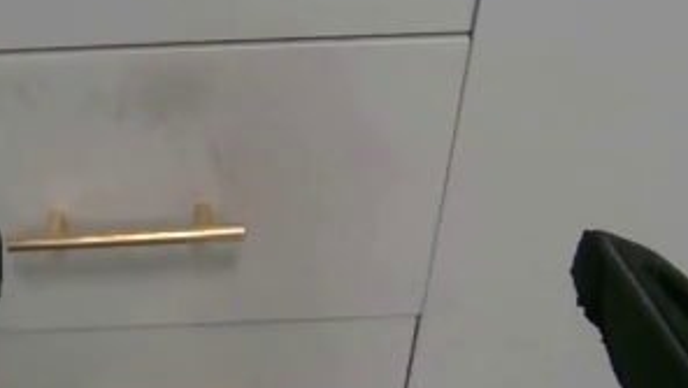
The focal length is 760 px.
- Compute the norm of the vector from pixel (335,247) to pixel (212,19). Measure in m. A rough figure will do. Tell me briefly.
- Around 0.19m, point to point.
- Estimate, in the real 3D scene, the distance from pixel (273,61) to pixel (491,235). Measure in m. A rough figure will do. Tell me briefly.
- 0.21m
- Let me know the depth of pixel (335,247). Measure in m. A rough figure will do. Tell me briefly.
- Close to 0.53m.
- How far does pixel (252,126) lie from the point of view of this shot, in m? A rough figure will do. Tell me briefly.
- Looks like 0.45m.
